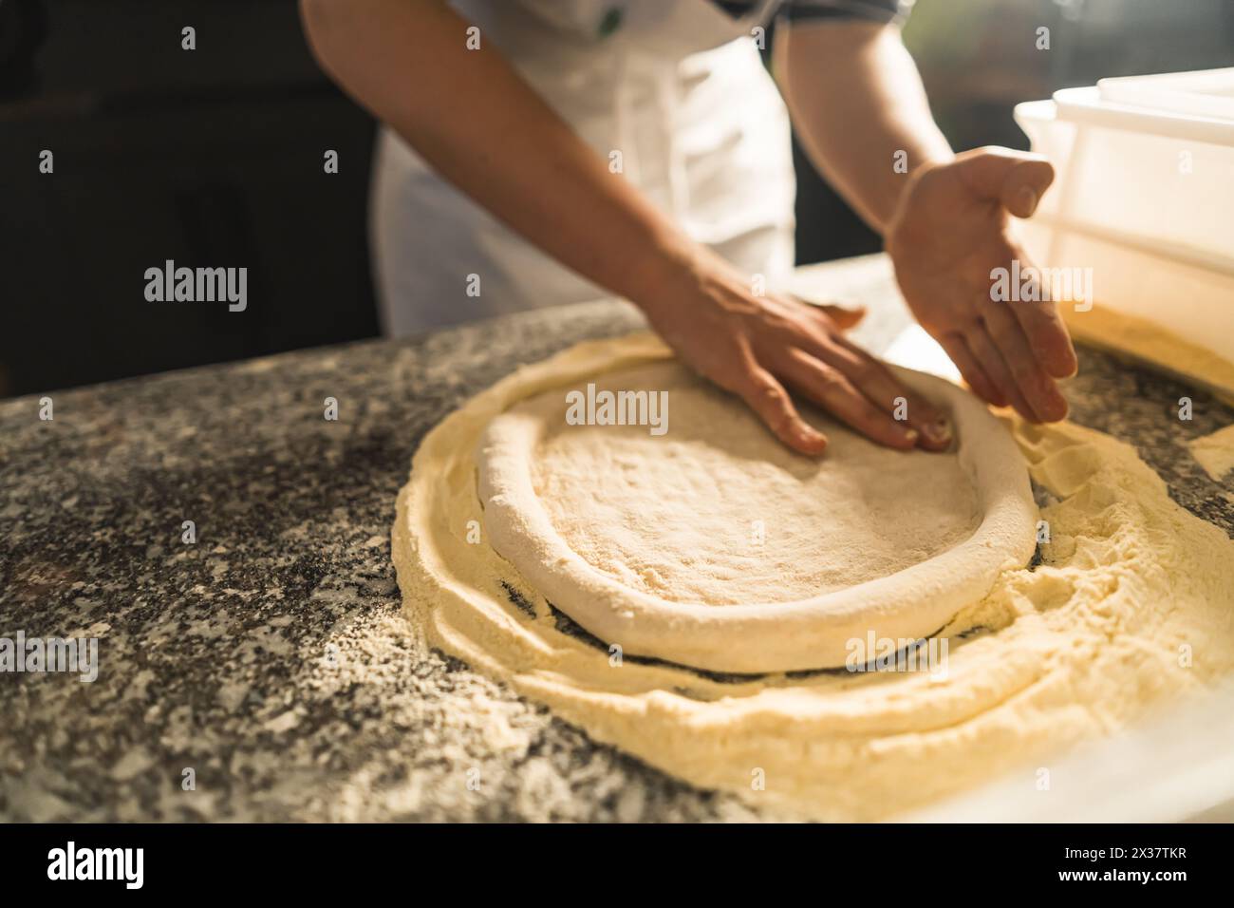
Q: The flour dusted dough at column 749, row 522 vs the spot at column 944, row 688, which is nearer the lens?
A: spot at column 944, row 688
Q: Is the spot at column 817, row 366 less than 500 mm out from the lens?
A: Nope
Q: Quick one: depth of the spot at column 1150, row 298 in millimeters? Digits only.
A: 748
Q: So how far away from us is the spot at column 1097, row 727 in this picture in millimeters? Digits only.
A: 503
